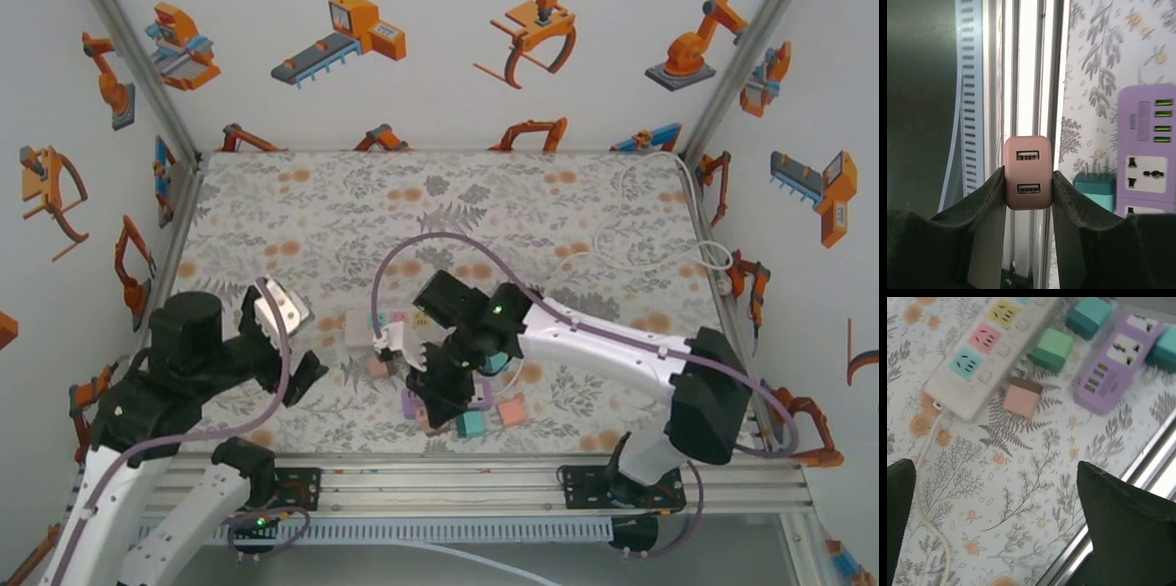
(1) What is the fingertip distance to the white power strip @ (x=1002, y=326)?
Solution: roughly 276mm
